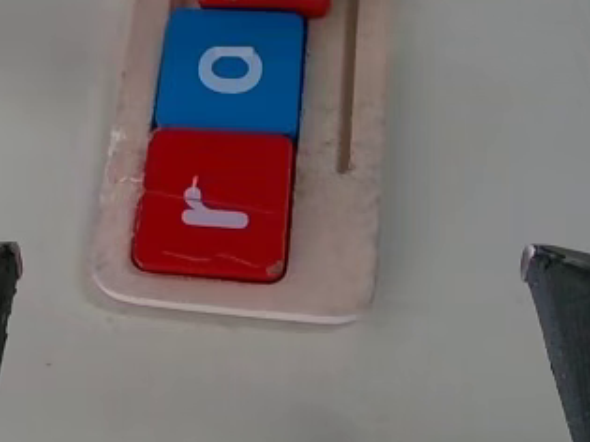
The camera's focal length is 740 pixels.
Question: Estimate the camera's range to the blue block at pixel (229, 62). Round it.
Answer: 0.16 meters.

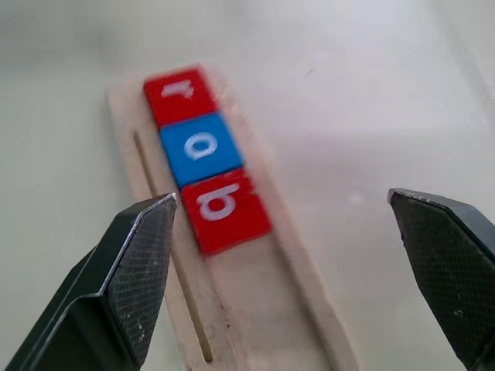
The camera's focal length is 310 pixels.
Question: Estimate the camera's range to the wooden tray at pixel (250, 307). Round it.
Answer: 0.12 meters.

